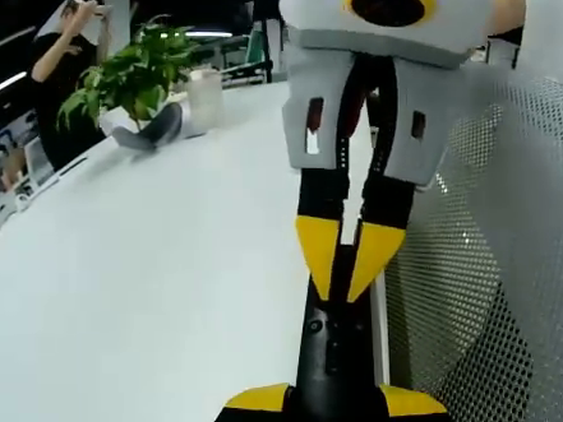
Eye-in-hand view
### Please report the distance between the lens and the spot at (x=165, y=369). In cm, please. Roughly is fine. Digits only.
14

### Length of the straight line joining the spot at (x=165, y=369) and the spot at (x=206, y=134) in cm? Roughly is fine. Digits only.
52

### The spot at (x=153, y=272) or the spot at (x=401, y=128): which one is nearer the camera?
spot at (x=401, y=128)

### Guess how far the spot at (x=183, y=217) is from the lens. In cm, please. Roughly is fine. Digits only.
28

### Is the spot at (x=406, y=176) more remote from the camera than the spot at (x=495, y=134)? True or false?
false

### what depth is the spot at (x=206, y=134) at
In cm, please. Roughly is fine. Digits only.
58

